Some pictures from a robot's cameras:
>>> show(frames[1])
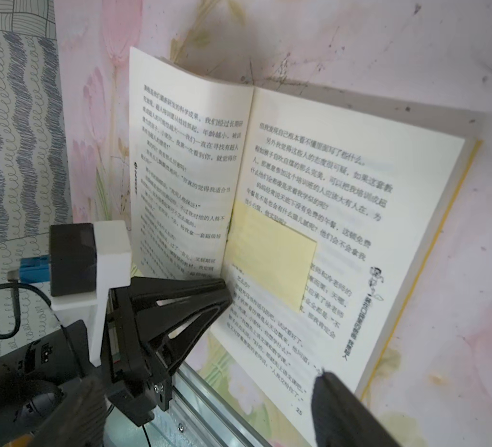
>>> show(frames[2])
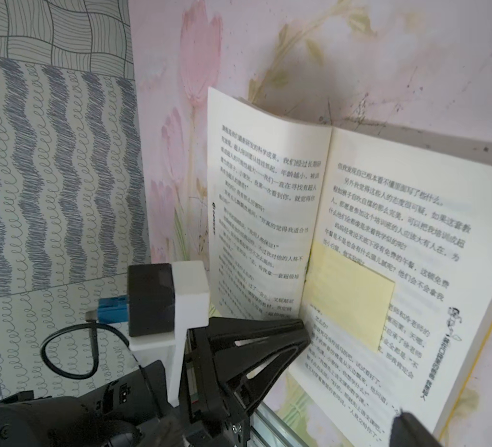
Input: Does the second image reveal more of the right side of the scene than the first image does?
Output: no
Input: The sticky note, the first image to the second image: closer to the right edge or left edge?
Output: right edge
